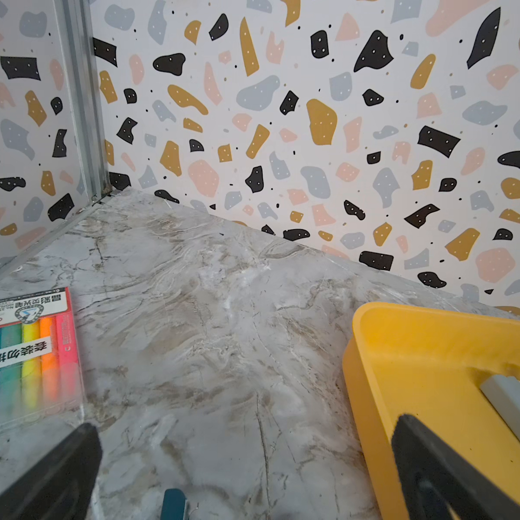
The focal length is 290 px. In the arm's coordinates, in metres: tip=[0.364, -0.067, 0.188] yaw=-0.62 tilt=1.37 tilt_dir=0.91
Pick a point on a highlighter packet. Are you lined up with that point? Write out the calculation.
Highlighter packet: pixel (16, 383)
Spot straight below the gripper: below the picture
Gap right in the picture ≈ -0.164 m
Gap up in the picture ≈ 0.095 m
Picture right, in the arm's axes = (cos(yaw), sin(yaw)) = (cos(-0.62), sin(-0.62)) = (0.814, -0.581)
Picture up, in the arm's axes = (-sin(yaw), cos(yaw)) = (0.581, 0.814)
Move = gap right · picture right + gap up · picture up = -0.164 · (0.814, -0.581) + 0.095 · (0.581, 0.814) = (-0.078, 0.173) m
Goal = tip + move = (0.364, -0.067) + (-0.078, 0.173) = (0.286, 0.106) m
Distance to move = √((-0.078)² + 0.173²) = 0.190 m
Lined up (within 0.02 m)? 0.190 ≥ 0.02, so no
